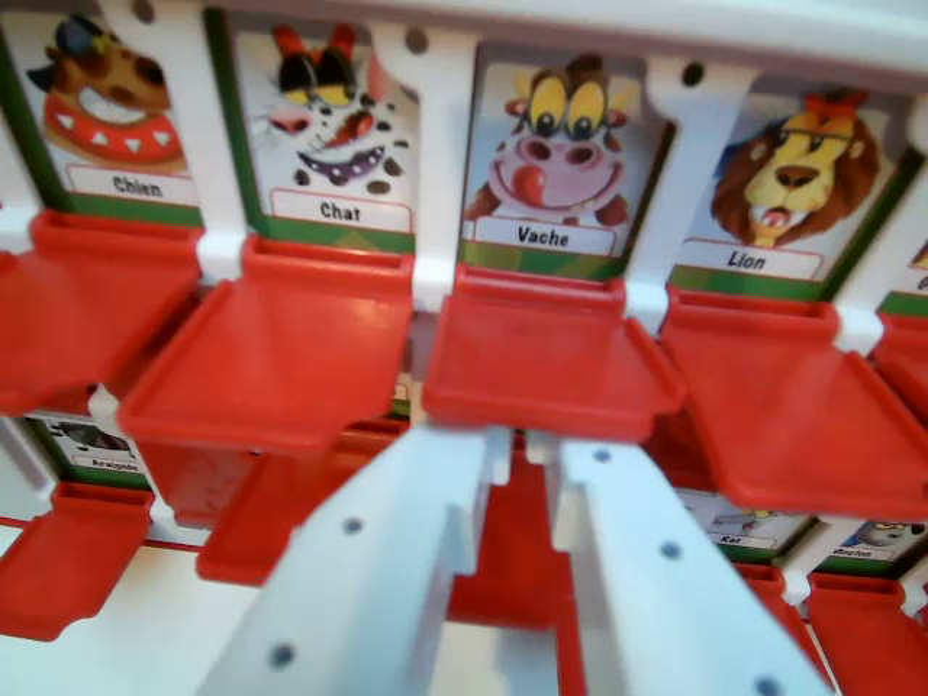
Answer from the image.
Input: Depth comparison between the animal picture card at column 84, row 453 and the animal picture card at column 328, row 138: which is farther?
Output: The animal picture card at column 84, row 453.
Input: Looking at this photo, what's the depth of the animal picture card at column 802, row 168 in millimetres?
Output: 67 mm.
